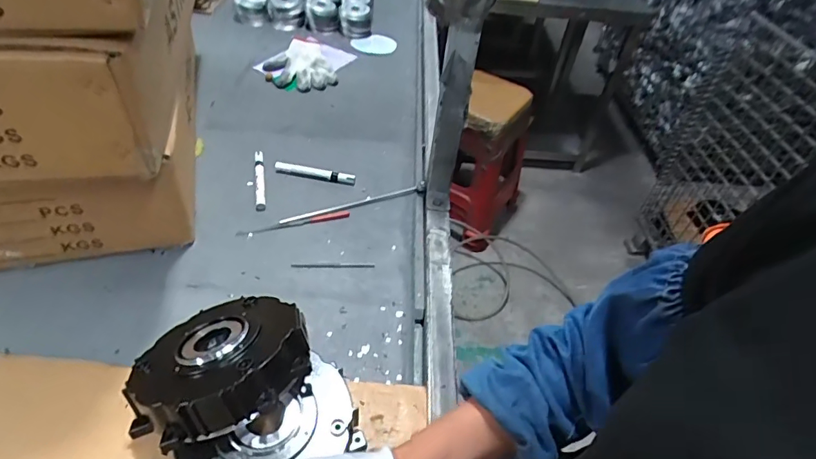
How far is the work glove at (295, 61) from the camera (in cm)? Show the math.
Opposite edges: (262, 68), (333, 68)
True size across the line of sight: about 16.3 cm
Size in pixels = 333 - 262 = 71 px
Focal length: about 480 px
Distance from the camera = focal length * true size / size in pixels = 480 * 16.3 / 71 = 110.2 cm
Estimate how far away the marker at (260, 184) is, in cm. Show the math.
Opposite edges: (258, 151), (260, 211)
True size across the line of sight: about 10.2 cm
Size in pixels = sqrt((260 - 258)^2 + (211 - 151)^2) = 60 px
Distance from the camera = focal length * true size / size in pixels = 480 * 10.2 / 60 = 81.6 cm
